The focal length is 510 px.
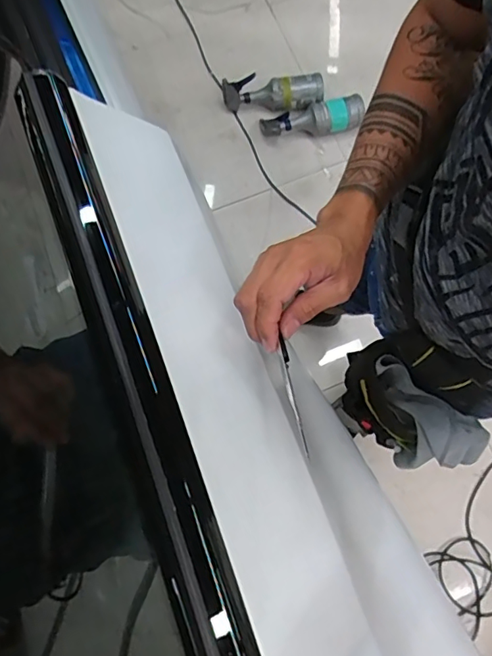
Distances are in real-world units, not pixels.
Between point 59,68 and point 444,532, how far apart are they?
2071 millimetres

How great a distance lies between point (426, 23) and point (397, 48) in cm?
2.8

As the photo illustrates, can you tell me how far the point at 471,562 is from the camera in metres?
1.299

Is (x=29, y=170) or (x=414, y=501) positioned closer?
(x=414, y=501)

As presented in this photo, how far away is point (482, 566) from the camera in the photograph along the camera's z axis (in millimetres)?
1300

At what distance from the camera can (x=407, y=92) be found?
0.426 m

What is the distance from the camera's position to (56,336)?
5.384 ft

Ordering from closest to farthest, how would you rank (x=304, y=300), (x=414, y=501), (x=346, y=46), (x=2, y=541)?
(x=304, y=300) < (x=2, y=541) < (x=414, y=501) < (x=346, y=46)

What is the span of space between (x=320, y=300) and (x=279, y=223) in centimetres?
123.0

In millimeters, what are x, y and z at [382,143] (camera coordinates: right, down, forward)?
(114, -154, 425)

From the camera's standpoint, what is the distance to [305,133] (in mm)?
1565

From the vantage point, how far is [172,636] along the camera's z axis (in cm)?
144.1

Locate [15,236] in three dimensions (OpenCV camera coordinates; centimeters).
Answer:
(-82.3, -32.8, 181.7)

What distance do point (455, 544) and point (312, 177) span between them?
1112 mm

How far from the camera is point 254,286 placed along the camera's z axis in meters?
0.373

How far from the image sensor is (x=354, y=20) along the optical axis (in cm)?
176.5

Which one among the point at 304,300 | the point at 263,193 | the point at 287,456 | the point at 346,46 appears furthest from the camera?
the point at 346,46

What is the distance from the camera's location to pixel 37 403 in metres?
0.420

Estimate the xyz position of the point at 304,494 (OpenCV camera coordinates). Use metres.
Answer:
(0.049, 0.141, 0.432)

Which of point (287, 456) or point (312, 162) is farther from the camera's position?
point (312, 162)

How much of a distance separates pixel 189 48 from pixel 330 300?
1.726m

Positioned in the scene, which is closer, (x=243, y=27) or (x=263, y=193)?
(x=263, y=193)

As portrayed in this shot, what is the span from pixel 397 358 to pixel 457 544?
97.4 cm
